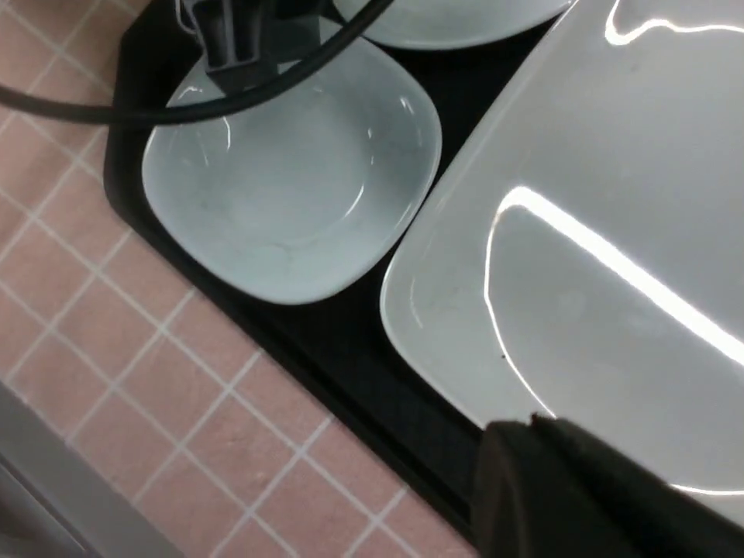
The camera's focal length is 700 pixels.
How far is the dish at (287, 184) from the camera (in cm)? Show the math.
Physical size ≈ 13.4 cm
Edges: (176, 241), (439, 125)
Apparent size = sqrt((439 - 176)^2 + (241 - 125)^2) = 287 px
Distance from the camera = focal length * physical size / apparent size = 700 * 13.4 / 287 = 32.7 cm
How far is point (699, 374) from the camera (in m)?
0.309
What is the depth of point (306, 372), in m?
0.345
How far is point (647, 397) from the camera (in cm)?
31.3
